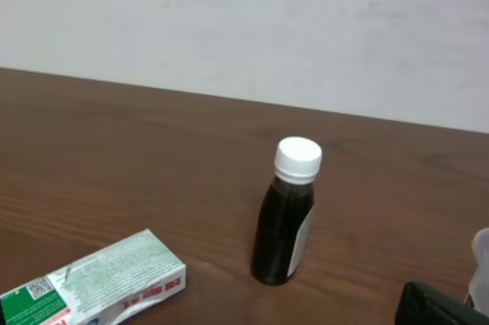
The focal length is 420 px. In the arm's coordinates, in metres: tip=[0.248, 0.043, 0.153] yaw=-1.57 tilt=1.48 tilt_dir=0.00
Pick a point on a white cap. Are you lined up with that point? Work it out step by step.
White cap: at (298, 159)
Going straight down, the gripper lands: below the image
Gap right in the image: about 0.073 m
Gap up in the image: about 0.164 m
Image right, in the arm's axes = (cos(yaw), sin(yaw)) = (cos(-1.57), sin(-1.57)) = (0.001, -1.000)
Image up, in the arm's axes = (-sin(yaw), cos(yaw)) = (1.000, 0.001)
Move = gap right * image right + gap up * image up = 0.073 * (0.001, -1.000) + 0.164 * (1.000, 0.001) = (0.164, -0.073) m
Goal = tip + move = (0.248, 0.043) + (0.164, -0.073) = (0.412, -0.030) m
Length of the move = sqrt(0.164^2 + (-0.073)^2) = 0.180 m
Lined up (within 0.02 m)? 0.180 >= 0.02, so no
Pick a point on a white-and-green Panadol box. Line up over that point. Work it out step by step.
White-and-green Panadol box: at (92, 298)
Going straight down, the gripper lands: below the image
Gap right in the image: about -0.052 m
Gap up in the image: about 0.114 m
Image right, in the arm's axes = (cos(yaw), sin(yaw)) = (cos(-1.57), sin(-1.57)) = (0.001, -1.000)
Image up, in the arm's axes = (-sin(yaw), cos(yaw)) = (1.000, 0.001)
Move = gap right * image right + gap up * image up = -0.052 * (0.001, -1.000) + 0.114 * (1.000, 0.001) = (0.114, 0.052) m
Goal = tip + move = (0.248, 0.043) + (0.114, 0.052) = (0.362, 0.095) m
Length of the move = sqrt(0.114^2 + 0.052^2) = 0.125 m
Lined up before the move (within 0.02 m)? 0.125 >= 0.02, so no
